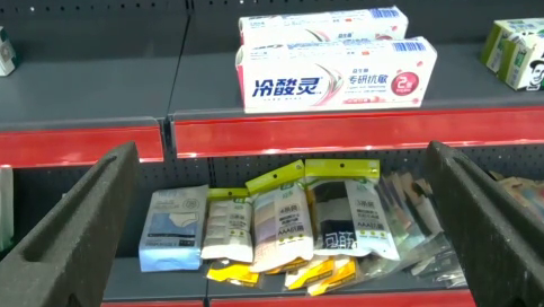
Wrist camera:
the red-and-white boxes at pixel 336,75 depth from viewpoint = 35.4 cm.
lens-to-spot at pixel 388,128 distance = 38.7 cm.
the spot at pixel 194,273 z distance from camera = 71.1 cm.
